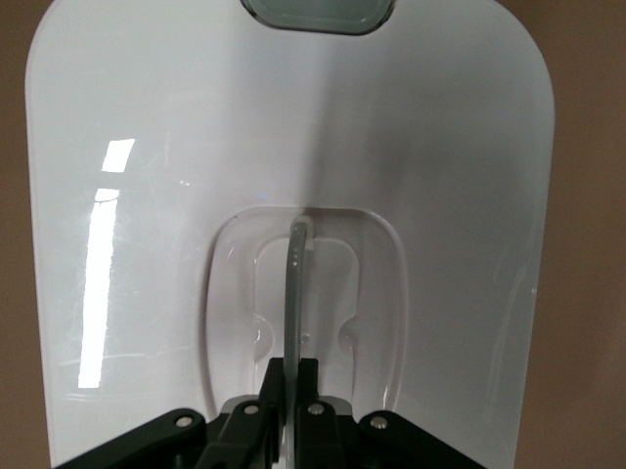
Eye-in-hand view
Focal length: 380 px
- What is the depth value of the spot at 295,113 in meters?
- 0.171 m
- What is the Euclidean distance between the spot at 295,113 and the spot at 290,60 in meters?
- 0.023 m
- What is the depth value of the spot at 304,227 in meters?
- 0.178 m
